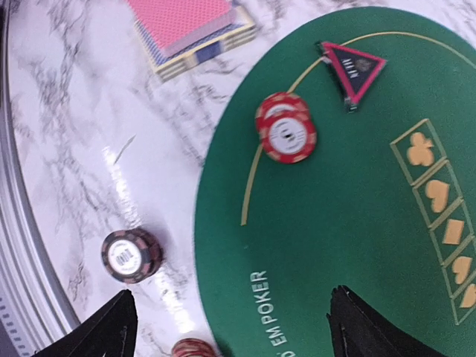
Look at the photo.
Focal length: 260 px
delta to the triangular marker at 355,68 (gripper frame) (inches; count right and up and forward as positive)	(+4, +3, +6)
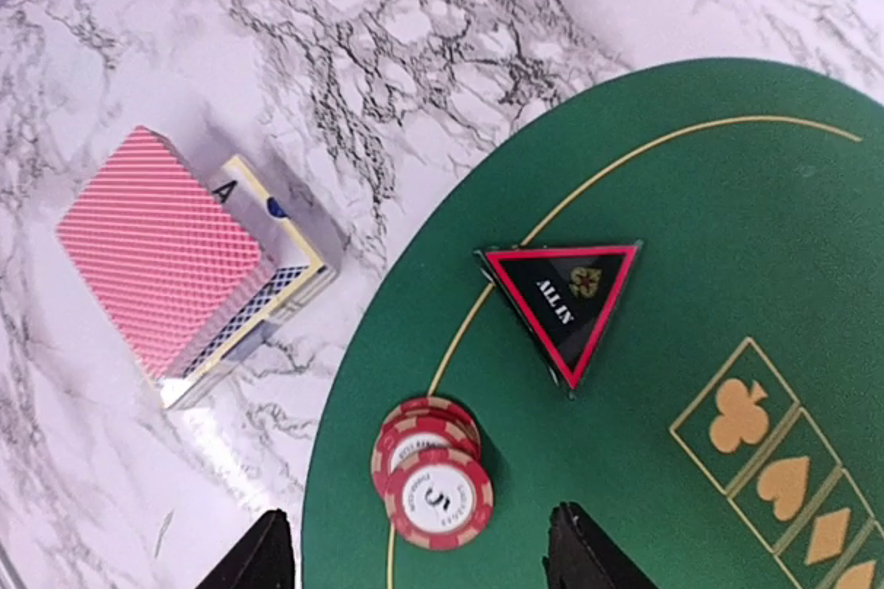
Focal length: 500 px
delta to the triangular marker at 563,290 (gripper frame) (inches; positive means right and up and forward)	(+2, +0, +4)
